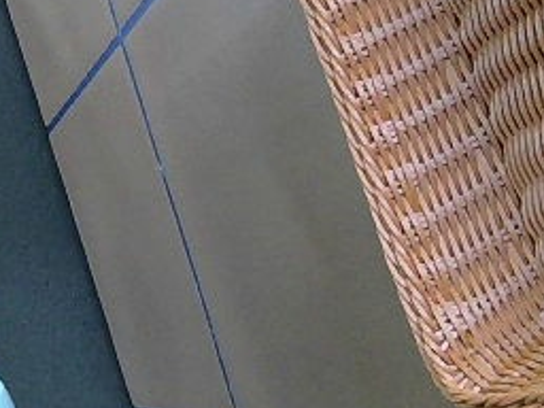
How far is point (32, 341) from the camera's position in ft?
4.21

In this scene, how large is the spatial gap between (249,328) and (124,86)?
0.29 meters

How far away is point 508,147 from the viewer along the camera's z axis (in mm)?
485

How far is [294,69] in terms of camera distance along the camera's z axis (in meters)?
0.68

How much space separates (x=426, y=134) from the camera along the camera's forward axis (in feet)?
1.63

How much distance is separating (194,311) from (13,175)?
449 millimetres

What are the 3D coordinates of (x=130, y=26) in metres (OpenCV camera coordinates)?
(-0.134, -0.167, 0.933)

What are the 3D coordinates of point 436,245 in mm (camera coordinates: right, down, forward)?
(80, 21, 495)

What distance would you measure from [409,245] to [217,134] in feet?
1.15

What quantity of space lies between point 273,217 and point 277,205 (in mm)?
18

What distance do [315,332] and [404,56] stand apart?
12.01 inches

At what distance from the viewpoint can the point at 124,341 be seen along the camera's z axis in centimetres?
125.9

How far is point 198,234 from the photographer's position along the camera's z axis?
3.017 feet

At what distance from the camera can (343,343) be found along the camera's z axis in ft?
2.35

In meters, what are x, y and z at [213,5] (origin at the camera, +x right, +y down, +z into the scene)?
(-0.046, -0.151, 0.764)

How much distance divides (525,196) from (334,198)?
20.4 centimetres

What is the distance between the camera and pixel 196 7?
0.79m

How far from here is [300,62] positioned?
665 millimetres
